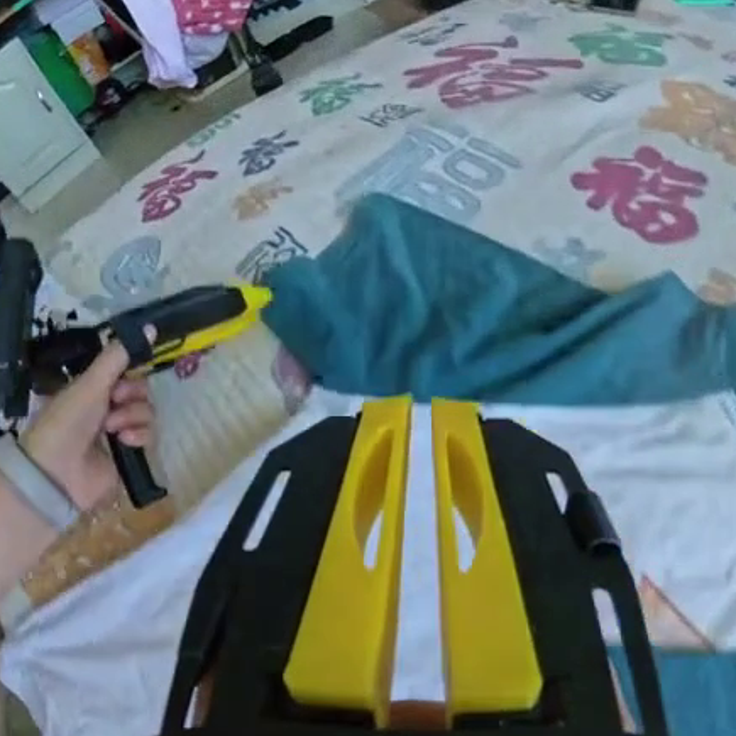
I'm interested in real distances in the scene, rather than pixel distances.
The distance of the point at <193, 335> from the point at <176, 75> is about 31.7 inches.
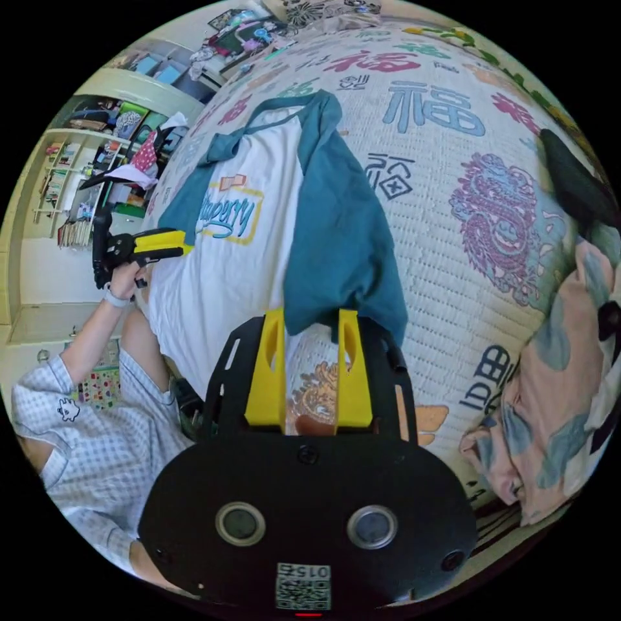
The distance of the point at <460, 414> from the point at <310, 382> is about 6.1 inches.
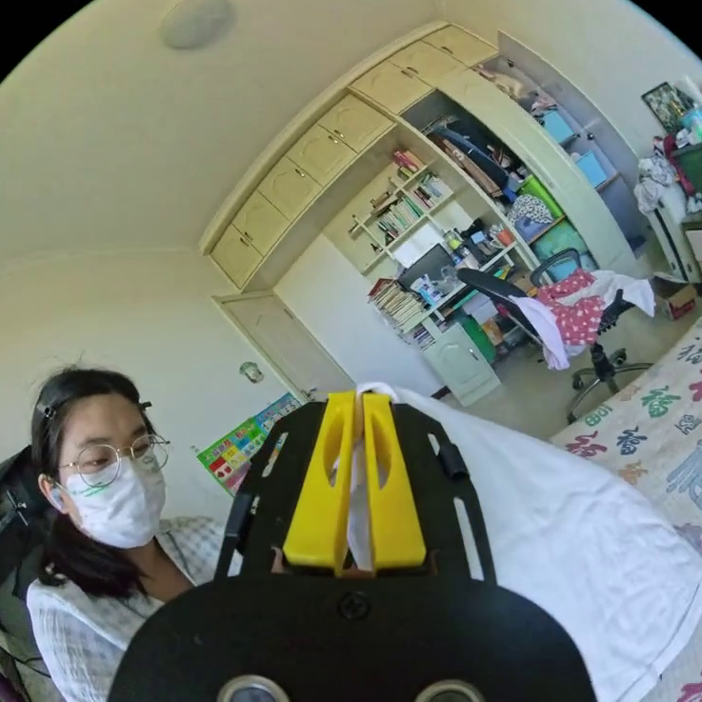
The distance of the point at <563, 384> from the point at <365, 367> is about 70.6 inches.
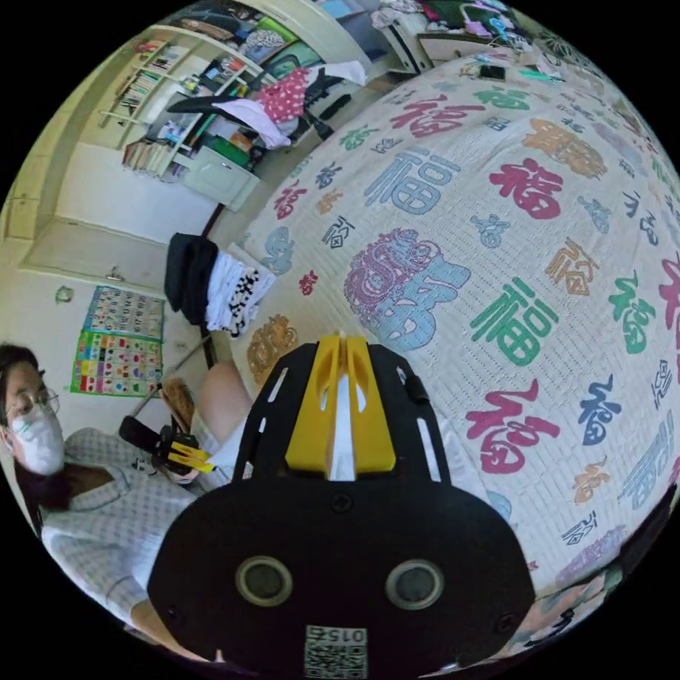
The distance of the point at <192, 377> from the point at <378, 311> is about 60.0 inches.
